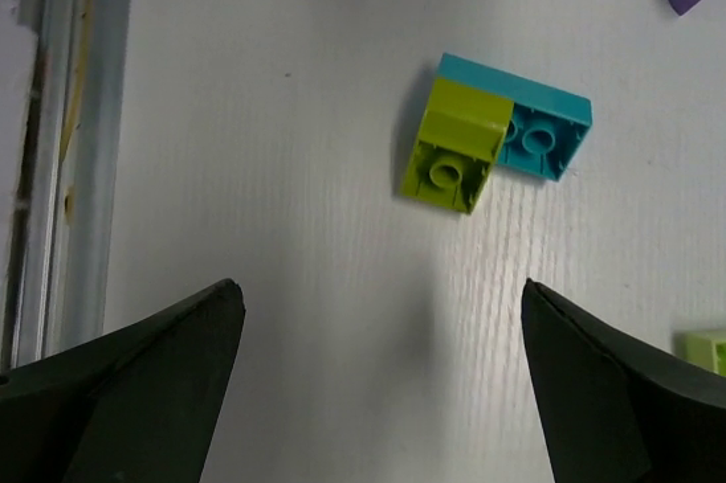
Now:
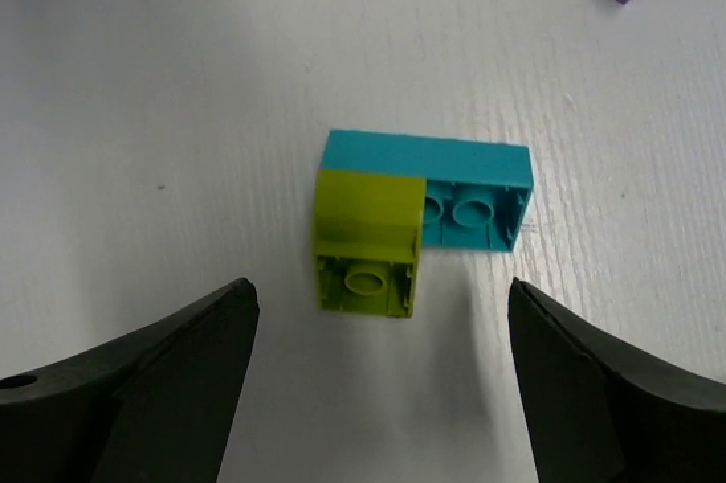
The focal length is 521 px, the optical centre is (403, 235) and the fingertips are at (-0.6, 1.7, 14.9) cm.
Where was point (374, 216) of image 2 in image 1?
[470, 118]
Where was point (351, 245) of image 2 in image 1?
[447, 138]
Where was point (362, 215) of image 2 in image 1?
[461, 115]
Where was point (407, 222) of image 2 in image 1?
[494, 128]
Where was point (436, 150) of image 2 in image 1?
[522, 84]
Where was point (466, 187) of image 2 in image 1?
[539, 117]
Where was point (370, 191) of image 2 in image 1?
[470, 100]
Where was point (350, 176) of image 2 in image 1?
[457, 86]
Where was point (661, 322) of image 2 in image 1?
[658, 266]
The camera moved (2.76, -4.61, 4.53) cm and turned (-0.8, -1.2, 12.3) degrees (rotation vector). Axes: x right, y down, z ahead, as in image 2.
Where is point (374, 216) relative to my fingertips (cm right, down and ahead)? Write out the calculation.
In image 1: (470, 118)
Lens distortion: small
Corrected for the turn = (470, 118) rotated by (0.8, 1.2, -12.3) degrees = (454, 97)
Shift in y = 97 − 216 = -119 px
Pixels from centre = 97 − 235 = -138 px
Depth = (focal length × move down − pixels from centre × move ahead) / shift = (521 × (-4.61) − (-138) × 4.53) / (-119) = (-2401.81 − (-625.14)) / (-119) = -1776.67 / (-119) = 14.9 cm
Right of the camera = (x − centre x) × depth / focal length = (374 − 403) × 14.9 / 521 = -0.8 cm
Down from the camera = (y − centre y) × depth / focal length = (216 − 235) × 14.9 / 521 = -0.5 cm
Offset = (right, down, depth) − fingertips = (-0.8, -0.5, 14.9) − (-0.6, 1.7, 14.9) = (-0.2, -2.2, 0.0) cm
Between the fingers? no
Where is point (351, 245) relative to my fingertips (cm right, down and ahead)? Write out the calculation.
In image 1: (447, 138)
Lens distortion: small
Corrected for the turn = (447, 138) rotated by (0.8, 1.2, -12.3) degrees = (435, 122)
Shift in y = 122 − 245 = -123 px
Pixels from centre = 122 − 235 = -113 px
Depth = (focal length × move down − pixels from centre × move ahead) / shift = (521 × (-4.61) − (-113) × 4.53) / (-123) = (-2401.81 − (-511.89)) / (-123) = -1889.92 / (-123) = 15.4 cm
Right of the camera = (x − centre x) × depth / focal length = (351 − 403) × 15.4 / 521 = -1.5 cm
Down from the camera = (y − centre y) × depth / focal length = (245 − 235) × 15.4 / 521 = 0.3 cm
Offset = (right, down, depth) − fingertips = (-1.5, 0.3, 15.4) − (-0.6, 1.7, 14.9) = (-0.9, -1.4, 0.5) cm
Between the fingers? maybe
